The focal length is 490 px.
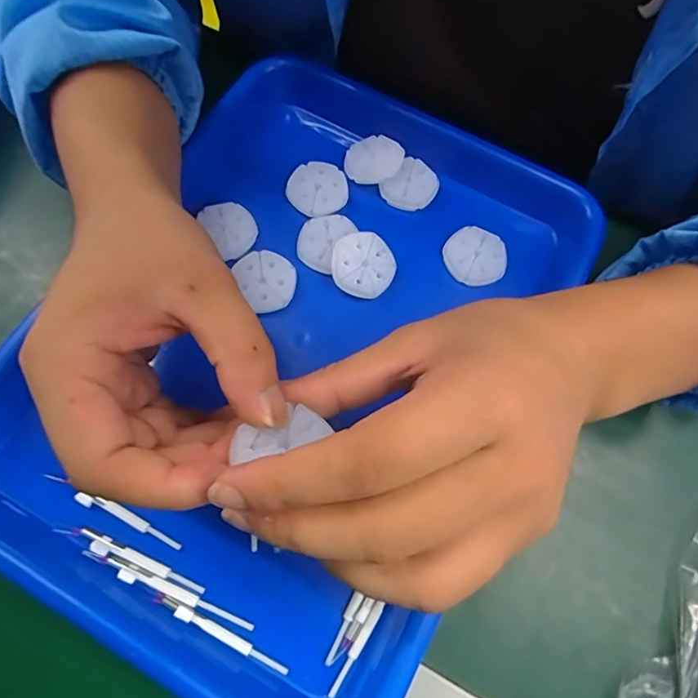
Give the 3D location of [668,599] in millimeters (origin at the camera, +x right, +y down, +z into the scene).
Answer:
(163, 128, 249)

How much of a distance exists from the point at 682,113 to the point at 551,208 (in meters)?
0.079

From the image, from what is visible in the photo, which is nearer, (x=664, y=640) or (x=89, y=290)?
(x=89, y=290)

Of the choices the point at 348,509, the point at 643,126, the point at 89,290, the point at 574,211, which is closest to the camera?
the point at 348,509

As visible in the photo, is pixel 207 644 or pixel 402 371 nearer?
pixel 402 371

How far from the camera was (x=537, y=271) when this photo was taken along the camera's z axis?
308mm

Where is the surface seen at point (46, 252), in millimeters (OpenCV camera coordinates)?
(-186, -59, 300)

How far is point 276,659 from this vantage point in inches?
8.95

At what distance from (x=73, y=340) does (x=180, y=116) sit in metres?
0.177

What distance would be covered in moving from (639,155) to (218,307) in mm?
255

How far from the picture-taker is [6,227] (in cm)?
30.5

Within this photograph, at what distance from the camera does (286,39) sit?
347 millimetres

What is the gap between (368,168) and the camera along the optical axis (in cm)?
31.0

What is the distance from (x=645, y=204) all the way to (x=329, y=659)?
323 mm

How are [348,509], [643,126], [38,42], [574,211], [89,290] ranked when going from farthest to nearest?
1. [574,211]
2. [643,126]
3. [38,42]
4. [89,290]
5. [348,509]

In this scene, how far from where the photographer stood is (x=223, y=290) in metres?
0.179

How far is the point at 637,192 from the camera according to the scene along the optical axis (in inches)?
12.06

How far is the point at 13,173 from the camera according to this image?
323mm

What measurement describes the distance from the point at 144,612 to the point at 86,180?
19.8 cm

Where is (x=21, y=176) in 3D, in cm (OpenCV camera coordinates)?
(-21.6, -11.4, 32.2)

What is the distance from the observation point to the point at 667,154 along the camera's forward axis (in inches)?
10.60

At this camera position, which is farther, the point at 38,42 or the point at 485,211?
the point at 485,211

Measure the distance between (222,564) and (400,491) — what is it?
13.8 centimetres
